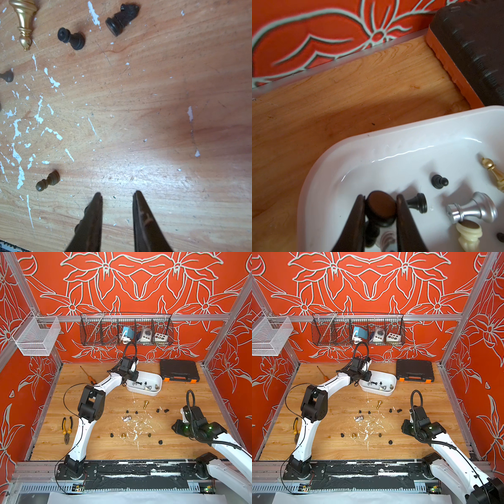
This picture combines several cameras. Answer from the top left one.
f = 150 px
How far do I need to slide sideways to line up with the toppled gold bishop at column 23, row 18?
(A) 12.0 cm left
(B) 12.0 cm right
(A)

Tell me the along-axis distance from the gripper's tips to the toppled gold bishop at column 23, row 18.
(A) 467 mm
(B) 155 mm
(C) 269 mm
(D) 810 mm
(B)

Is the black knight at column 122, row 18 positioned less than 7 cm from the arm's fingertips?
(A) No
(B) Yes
(A)

